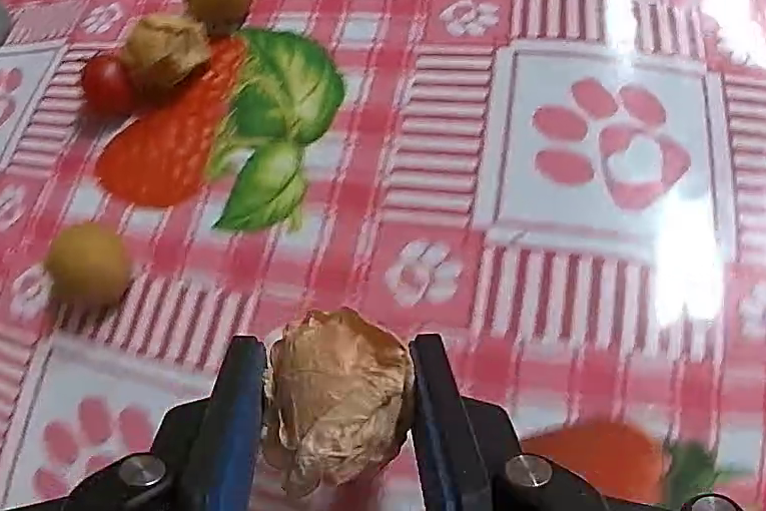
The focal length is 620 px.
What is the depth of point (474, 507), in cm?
7.3
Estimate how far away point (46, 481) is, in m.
0.155
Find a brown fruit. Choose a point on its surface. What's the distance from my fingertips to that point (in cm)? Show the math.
Where the fingertips would meet: pixel (341, 364), depth ≈ 12.9 cm
Brown fruit: pixel (87, 262), depth ≈ 16.6 cm
Ahead = object depth − fingertip depth = 16.6 − 12.9 = 3.7 cm
Right of the fingertips ≈ -7.2 cm
Down from the fingertips ≈ -1.7 cm
Distance = √(ahead² + right² + down²) = √(3.7² + (-7.2)² + (-1.7)²) = 8.3 cm
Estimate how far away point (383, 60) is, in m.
0.201
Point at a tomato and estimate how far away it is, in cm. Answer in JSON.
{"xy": [109, 94], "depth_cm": 20.6}
